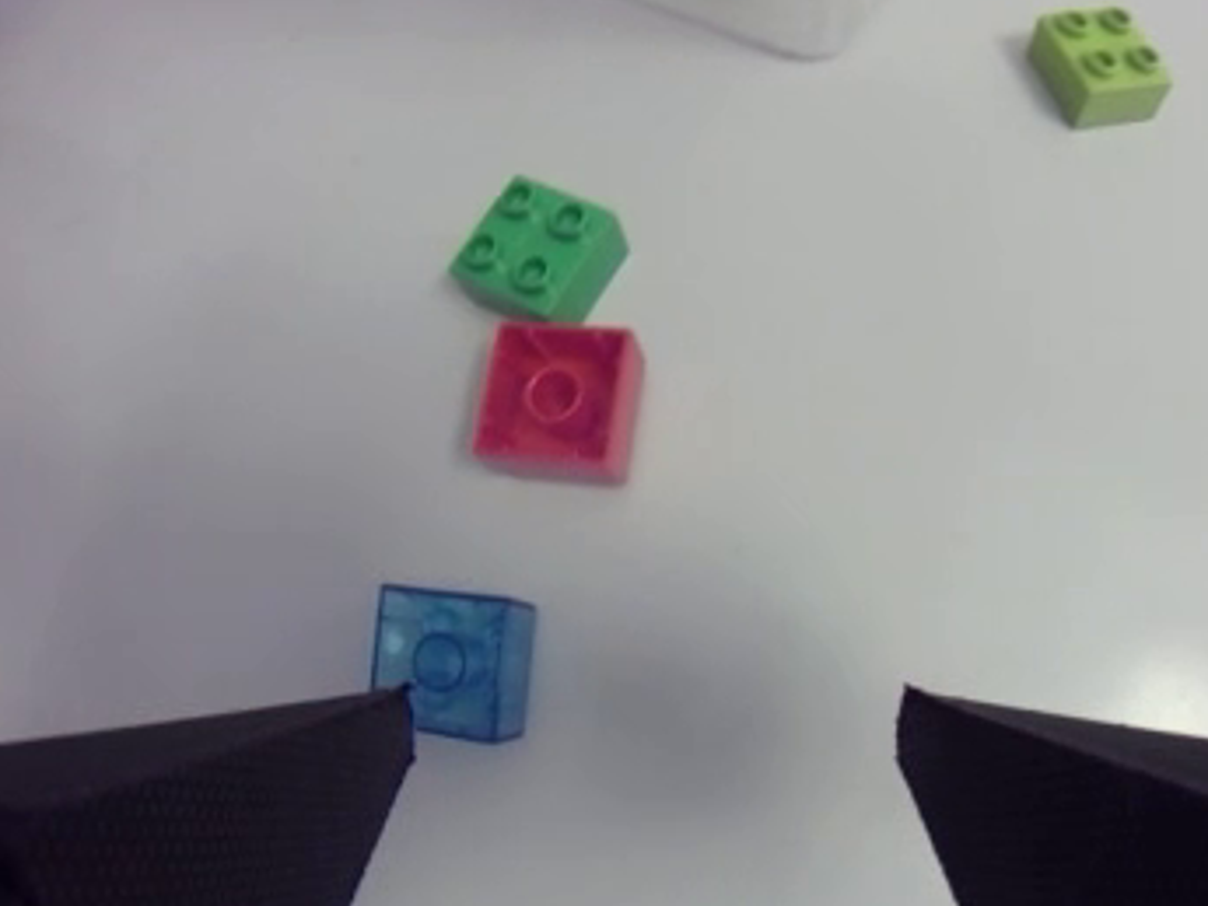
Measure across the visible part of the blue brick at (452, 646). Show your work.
Real size ≈ 3.2 cm
Endpoints: (443, 735), (459, 592)
Size in pixels = √((459 - 443)² + (735 - 592)²) = 144 px
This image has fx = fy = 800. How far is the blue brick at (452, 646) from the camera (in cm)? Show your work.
Distance = focal length · real size / size in pixels = 800 · 3.2 / 144 = 17.8 cm
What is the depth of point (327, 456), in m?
0.20
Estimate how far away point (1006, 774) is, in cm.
7.7
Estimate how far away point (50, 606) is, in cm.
21.3
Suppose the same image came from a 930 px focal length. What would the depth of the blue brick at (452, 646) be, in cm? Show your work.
Distance = focal length · real size / size in pixels = 930 · 3.2 / 144 = 20.7 cm
